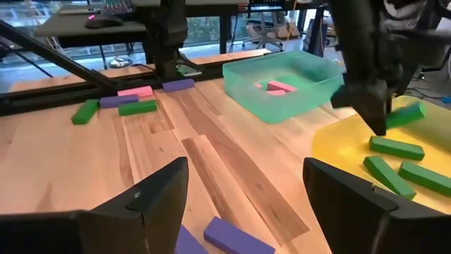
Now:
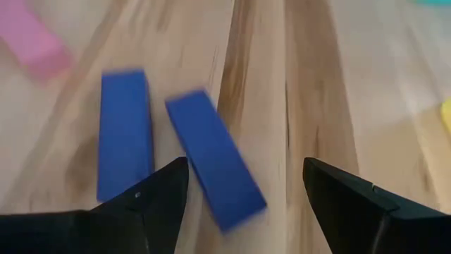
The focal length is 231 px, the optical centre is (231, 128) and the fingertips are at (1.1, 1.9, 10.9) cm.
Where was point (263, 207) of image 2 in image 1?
[275, 250]
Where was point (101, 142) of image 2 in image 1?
out of view
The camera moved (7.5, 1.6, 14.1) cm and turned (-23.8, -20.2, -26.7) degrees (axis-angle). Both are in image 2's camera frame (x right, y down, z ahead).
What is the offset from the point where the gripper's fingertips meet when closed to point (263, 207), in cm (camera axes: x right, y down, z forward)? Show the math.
Match in image 1: (275, 250)
Lens distortion: small
Without the rotation = (275, 250) rotated by (23.8, 20.2, 26.7) degrees = (316, 177)
Disparity in x = 316 - 263 = 53 px
Pixels from centre = 316 - 231 = 85 px
Depth = (focal length * move right - pixels from centre * move ahead) / disparity = (231 * 7.5 - 85 * 14.1) / 53 = (1732.5 - 1198.5) / 53 = 534 / 53 = 10.1 cm
Right of the camera = (x - centre x) * depth / focal length = (263 - 231) * 10.1 / 231 = 1.4 cm
Down from the camera = (y - centre y) * depth / focal length = (207 - 128) * 10.1 / 231 = 3.5 cm
Offset = (right, down, depth) - fingertips = (1.4, 3.5, 10.1) - (1.1, 1.9, 10.9) = (0.3, 1.6, -0.8) cm
Between the fingers? maybe
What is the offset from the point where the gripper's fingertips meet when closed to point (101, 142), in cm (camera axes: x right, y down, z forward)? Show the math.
Match in image 1: out of view, so can't triangulate
Depth by eye ~ 11.4 cm
Right of the camera = (x - centre x) * depth / focal length = (101 - 231) * 11.4 / 231 = -6.4 cm
Down from the camera = (y - centre y) * depth / focal length = (142 - 128) * 11.4 / 231 = 0.7 cm
Offset = (right, down, depth) - fingertips = (-6.4, 0.7, 11.4) - (1.1, 1.9, 10.9) = (-7.5, -1.2, 0.5) cm
Between the fingers? no
